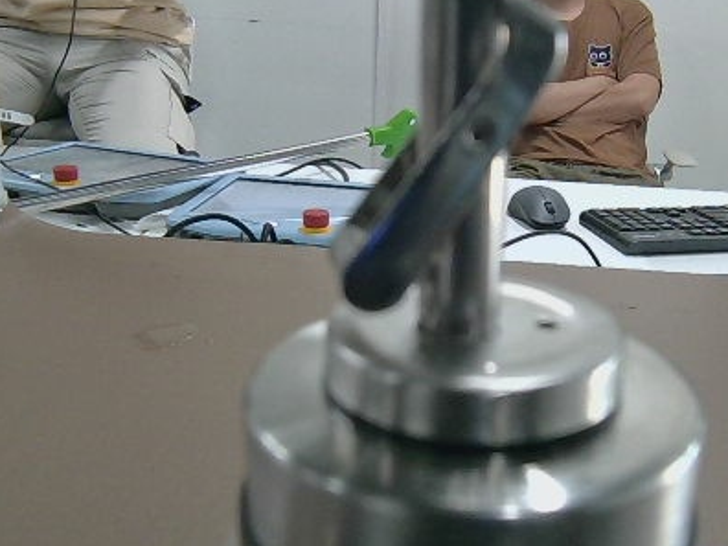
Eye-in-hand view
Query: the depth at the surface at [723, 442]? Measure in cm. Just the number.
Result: 39.8
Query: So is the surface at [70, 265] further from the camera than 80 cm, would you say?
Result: no
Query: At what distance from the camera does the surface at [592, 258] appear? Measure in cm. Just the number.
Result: 95.3
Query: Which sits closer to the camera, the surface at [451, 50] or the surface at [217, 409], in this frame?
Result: surface at [451, 50]
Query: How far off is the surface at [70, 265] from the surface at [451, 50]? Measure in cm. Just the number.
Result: 55.7
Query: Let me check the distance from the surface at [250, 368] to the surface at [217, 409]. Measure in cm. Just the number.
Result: 4.6
